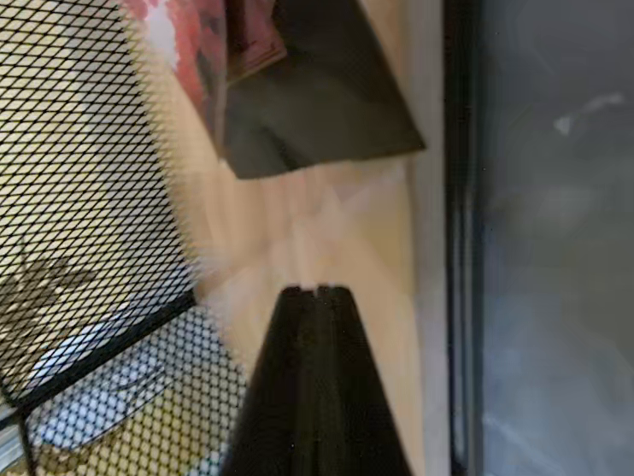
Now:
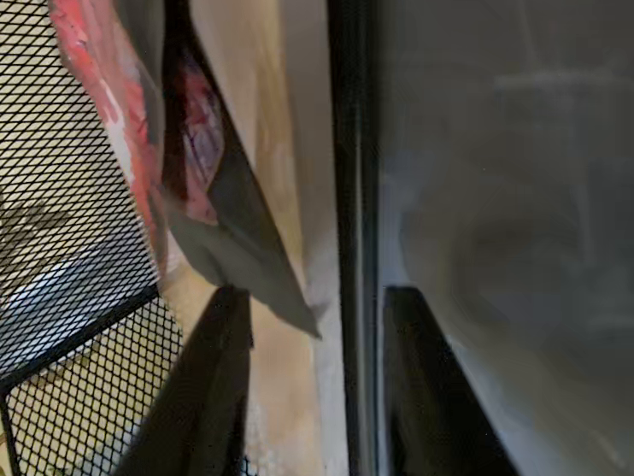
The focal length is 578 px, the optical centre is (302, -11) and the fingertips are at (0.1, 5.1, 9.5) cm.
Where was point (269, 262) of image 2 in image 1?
[353, 69]
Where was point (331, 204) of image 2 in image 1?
out of view
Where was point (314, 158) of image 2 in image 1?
out of view
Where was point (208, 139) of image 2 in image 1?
out of view
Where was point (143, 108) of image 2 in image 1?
out of view
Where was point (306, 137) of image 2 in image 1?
out of view
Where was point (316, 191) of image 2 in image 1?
out of view
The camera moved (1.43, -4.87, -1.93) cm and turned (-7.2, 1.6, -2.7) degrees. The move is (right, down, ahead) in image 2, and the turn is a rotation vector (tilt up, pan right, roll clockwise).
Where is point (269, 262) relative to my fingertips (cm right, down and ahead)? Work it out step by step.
Match in image 1: (353, 69)
Lens distortion: small
Without the rotation = (353, 69) rotated by (7.2, -1.6, 2.7) degrees = (334, -2)
Parallax in y = -2 - 262 = -264 px
Pixels from centre = -2 - (-11) = 9 px
Depth = (focal length × move down - pixels from centre × move ahead) / parallax = (578 × (-4.87) - 9 × (-1.93)) / (-264) = (-2814.86 - (-17.37)) / (-264) = -2797.49 / (-264) = 10.6 cm
Right of the camera ≈ -0.6 cm
Down from the camera ≈ 4.7 cm
From the fingertips = (right, down, depth) - fingertips = (-0.6, 4.7, 10.6) - (0.1, 5.1, 9.5) = (-0.7, -0.4, 1.1) cm
Between the fingers? maybe
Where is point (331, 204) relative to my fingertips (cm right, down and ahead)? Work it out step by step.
Match in image 1: out of view, so can't triangulate
Estimated depth ≈ 10.0 cm
Right of the camera ≈ 0.5 cm
Down from the camera ≈ 3.5 cm
From the fingertips = (right, down, depth) - fingertips = (0.5, 3.5, 10.0) - (0.1, 5.1, 9.5) = (0.4, -1.6, 0.5) cm
Between the fingers? maybe
